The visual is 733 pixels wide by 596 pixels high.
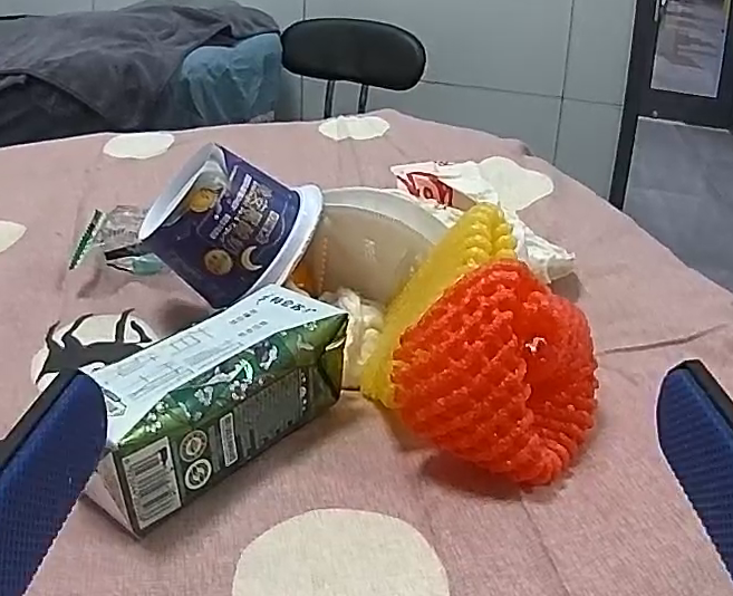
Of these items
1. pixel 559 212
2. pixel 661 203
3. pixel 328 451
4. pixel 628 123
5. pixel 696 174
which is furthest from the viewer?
pixel 696 174

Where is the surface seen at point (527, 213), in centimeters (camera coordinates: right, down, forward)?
(11.2, -5.7, 46.9)

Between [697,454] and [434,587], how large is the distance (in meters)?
0.131

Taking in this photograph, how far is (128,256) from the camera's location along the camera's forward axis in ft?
1.266

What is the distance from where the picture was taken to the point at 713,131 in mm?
4063

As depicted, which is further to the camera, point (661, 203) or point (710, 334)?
point (661, 203)

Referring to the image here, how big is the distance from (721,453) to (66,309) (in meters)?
0.353

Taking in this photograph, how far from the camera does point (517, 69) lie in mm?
1386

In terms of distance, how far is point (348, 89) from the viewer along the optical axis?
4.546 feet

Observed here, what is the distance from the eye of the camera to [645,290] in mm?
378

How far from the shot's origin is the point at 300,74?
1.372 meters

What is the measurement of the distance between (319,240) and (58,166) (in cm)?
32.2

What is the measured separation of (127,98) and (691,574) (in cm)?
93.5

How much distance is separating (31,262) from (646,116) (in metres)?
4.547

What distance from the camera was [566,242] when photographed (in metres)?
0.437

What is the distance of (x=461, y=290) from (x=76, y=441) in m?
0.165

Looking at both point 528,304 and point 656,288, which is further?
point 656,288

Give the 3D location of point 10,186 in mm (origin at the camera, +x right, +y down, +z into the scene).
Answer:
(-303, -84, 523)

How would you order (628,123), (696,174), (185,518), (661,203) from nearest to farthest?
(185,518)
(628,123)
(661,203)
(696,174)

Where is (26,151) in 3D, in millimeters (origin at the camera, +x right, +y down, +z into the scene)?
(-333, -131, 598)

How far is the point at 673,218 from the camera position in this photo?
2733 mm

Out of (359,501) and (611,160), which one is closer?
(359,501)

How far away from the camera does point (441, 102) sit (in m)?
1.463
